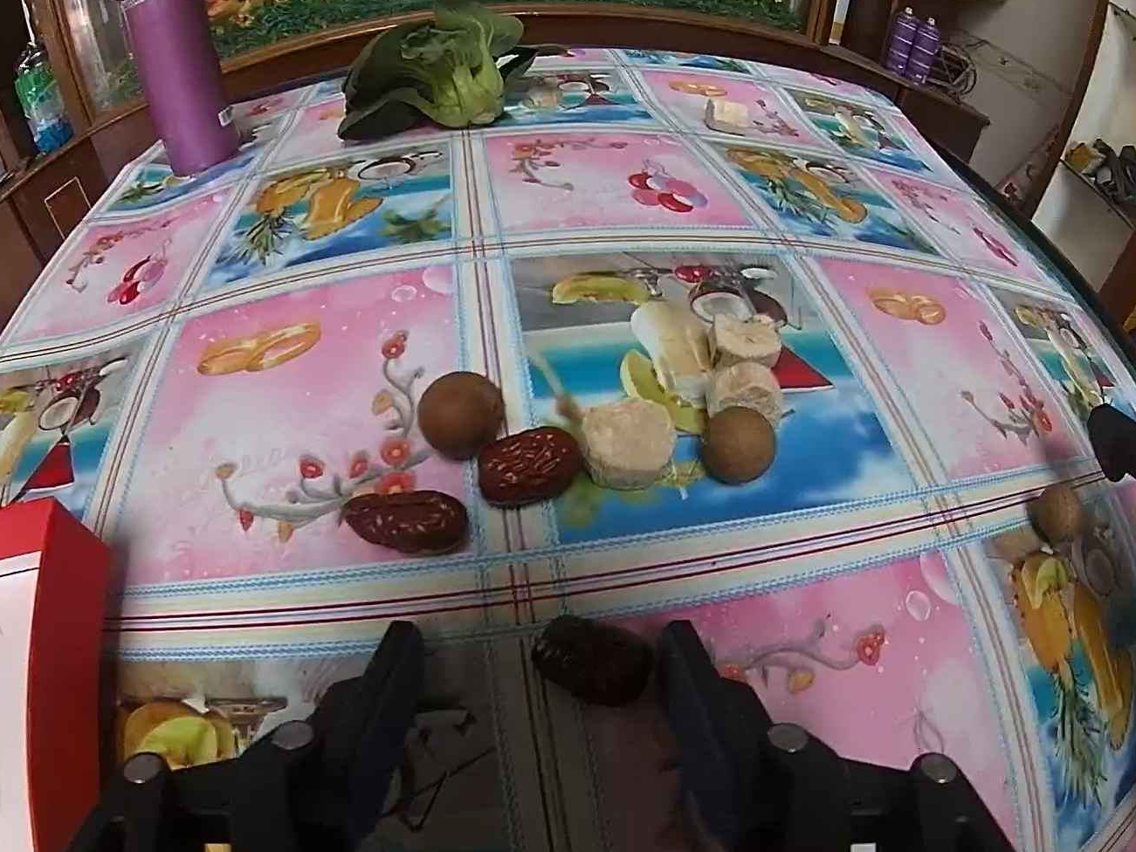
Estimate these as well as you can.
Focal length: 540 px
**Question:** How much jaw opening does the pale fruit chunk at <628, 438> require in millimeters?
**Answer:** 26 mm

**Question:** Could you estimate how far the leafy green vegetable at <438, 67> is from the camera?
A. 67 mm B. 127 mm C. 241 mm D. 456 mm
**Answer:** C. 241 mm

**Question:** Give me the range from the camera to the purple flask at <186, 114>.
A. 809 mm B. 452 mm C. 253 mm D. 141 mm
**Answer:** C. 253 mm

